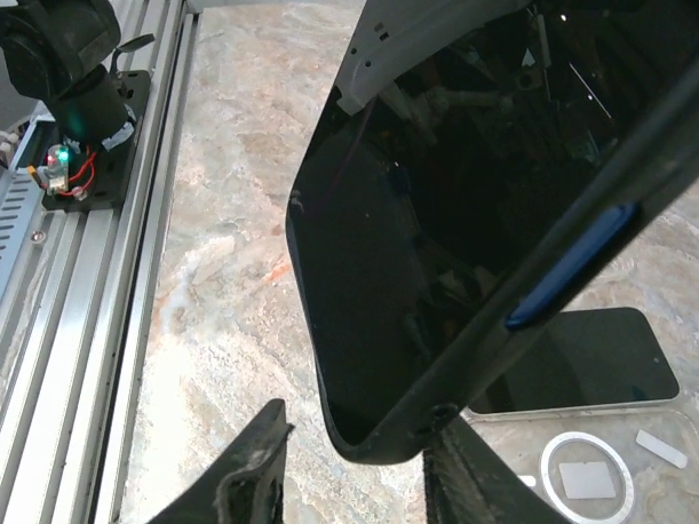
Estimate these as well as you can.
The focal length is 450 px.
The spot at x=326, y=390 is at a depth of 7.9 centimeters.
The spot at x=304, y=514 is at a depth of 26.5 centimeters.
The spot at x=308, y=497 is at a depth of 27.1 centimeters.
